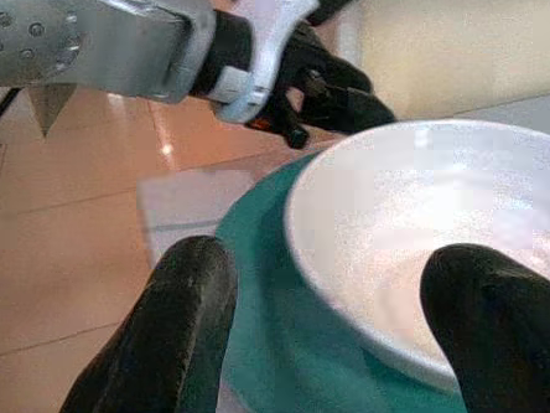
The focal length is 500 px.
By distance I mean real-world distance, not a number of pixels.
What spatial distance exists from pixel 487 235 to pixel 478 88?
22.4 centimetres

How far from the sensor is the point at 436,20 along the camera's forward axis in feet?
1.268

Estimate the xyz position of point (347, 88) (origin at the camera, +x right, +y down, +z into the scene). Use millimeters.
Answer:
(42, -68, 291)

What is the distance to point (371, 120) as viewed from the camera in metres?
0.294

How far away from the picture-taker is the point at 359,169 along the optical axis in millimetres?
252

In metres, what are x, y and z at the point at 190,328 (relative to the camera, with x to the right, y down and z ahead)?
(-0.012, 0.017, 0.069)

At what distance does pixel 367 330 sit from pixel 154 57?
0.533 feet

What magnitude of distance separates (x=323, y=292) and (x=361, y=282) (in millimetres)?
57

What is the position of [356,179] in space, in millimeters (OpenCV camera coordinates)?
(41, -14, 251)

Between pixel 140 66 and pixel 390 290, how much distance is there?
161 millimetres

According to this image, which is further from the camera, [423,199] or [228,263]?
[423,199]

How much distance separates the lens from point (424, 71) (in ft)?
1.340

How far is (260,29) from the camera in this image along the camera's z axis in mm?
261

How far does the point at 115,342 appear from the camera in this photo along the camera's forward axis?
6.7 cm

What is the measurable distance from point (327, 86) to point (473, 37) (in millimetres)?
188

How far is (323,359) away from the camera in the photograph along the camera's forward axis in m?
0.211

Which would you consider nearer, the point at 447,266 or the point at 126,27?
the point at 447,266

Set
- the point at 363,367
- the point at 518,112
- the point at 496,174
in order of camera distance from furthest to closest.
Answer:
1. the point at 518,112
2. the point at 496,174
3. the point at 363,367

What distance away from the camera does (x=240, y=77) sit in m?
0.267

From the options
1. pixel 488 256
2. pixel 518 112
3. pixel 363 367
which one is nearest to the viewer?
pixel 488 256

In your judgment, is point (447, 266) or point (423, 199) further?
point (423, 199)

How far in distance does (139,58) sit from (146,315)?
195mm

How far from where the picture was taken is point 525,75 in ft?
1.436
